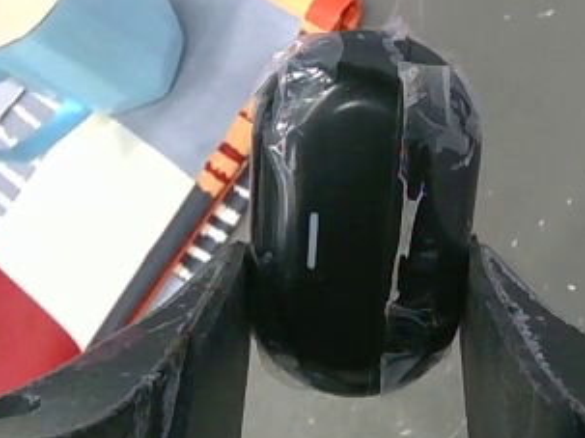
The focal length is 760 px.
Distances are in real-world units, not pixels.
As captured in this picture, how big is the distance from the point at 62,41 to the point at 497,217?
19.8cm

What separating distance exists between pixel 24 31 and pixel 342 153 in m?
0.216

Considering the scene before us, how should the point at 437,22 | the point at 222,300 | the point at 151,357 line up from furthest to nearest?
the point at 437,22 > the point at 222,300 > the point at 151,357

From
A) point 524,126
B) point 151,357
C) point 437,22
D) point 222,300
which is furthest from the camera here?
point 437,22

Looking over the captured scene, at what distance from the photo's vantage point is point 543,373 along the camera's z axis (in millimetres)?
85

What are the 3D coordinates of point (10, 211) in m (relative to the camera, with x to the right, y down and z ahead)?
(-0.147, -0.005, 0.419)

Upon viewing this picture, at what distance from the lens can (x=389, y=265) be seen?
0.127 meters

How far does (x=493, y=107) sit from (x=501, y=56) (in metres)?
0.025

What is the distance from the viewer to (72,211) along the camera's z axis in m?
0.405

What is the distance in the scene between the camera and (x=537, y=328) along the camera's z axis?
3.89 inches

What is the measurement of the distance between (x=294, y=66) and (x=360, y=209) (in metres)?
0.026

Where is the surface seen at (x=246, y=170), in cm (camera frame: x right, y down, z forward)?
(-2.2, -2.4, 37.4)

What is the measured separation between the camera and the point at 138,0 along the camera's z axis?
13.46 inches

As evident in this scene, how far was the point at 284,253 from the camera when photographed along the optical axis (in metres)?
0.129

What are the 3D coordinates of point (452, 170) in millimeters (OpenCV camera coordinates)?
(27, -8, 123)

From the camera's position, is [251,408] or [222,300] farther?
[251,408]

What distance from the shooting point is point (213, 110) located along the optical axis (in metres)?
0.384

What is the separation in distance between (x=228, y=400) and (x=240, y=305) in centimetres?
1.6

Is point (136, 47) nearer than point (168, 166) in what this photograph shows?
Yes

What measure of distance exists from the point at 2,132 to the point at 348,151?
1.161ft

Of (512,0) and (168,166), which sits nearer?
(512,0)

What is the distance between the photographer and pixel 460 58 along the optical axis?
35.3 cm

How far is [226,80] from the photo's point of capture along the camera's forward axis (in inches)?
15.12
